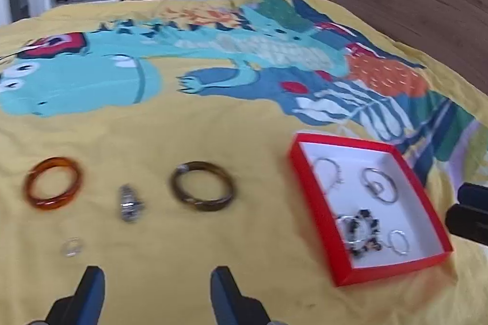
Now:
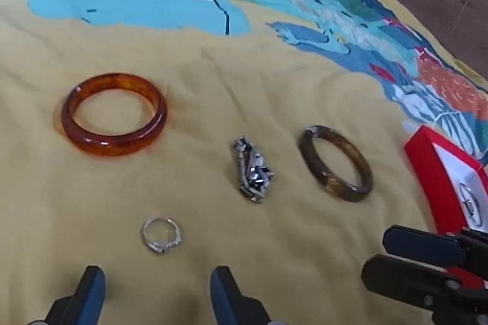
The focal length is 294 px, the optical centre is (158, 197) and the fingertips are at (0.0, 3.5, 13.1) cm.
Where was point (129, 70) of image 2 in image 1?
[60, 154]
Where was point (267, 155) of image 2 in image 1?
[142, 192]
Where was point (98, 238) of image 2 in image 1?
[46, 256]
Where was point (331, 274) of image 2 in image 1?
[181, 268]
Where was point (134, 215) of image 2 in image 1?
[62, 240]
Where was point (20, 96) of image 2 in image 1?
[0, 180]
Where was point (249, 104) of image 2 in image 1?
[136, 160]
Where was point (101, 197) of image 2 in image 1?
[47, 233]
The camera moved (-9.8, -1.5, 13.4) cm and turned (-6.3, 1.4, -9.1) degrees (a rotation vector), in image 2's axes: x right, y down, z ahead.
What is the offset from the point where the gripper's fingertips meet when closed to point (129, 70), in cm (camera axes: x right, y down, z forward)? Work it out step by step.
Same point in image 1: (60, 154)
Lens distortion: small
With the camera's turn undone = (60, 154) rotated by (6.3, -1.4, 9.1) degrees = (60, 104)
Disparity in x = 60 - 129 = -69 px
Pixels from centre = 60 - 158 = -98 px
Depth = (focal length · move right - pixels from centre · move ahead) / disparity = (294 · (-9.8) - (-98) · 13.4) / (-69) = (-2881.2 - (-1313.2)) / (-69) = -1568 / (-69) = 22.7 cm
Right of the camera ≈ -2.4 cm
Down from the camera ≈ -10.5 cm
Offset = (right, down, depth) - fingertips = (-2.4, -10.5, 22.7) - (0.0, 3.5, 13.1) = (-2.4, -14.0, 9.6) cm
Between the fingers? no
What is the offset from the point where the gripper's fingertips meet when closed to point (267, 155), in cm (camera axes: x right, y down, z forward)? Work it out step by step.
Same point in image 1: (142, 192)
Lens distortion: small
With the camera's turn undone = (142, 192) rotated by (6.3, -1.4, 9.1) degrees = (138, 156)
Disparity in x = 138 - 267 = -129 px
Pixels from centre = 138 - 158 = -20 px
Depth = (focal length · move right - pixels from centre · move ahead) / disparity = (294 · (-9.8) - (-20) · 13.4) / (-129) = (-2881.2 - (-268)) / (-129) = -2613.2 / (-129) = 20.3 cm
Right of the camera ≈ 7.9 cm
Down from the camera ≈ -3.1 cm
Offset = (right, down, depth) - fingertips = (7.9, -3.1, 20.3) - (0.0, 3.5, 13.1) = (7.9, -6.6, 7.2) cm
Between the fingers? no
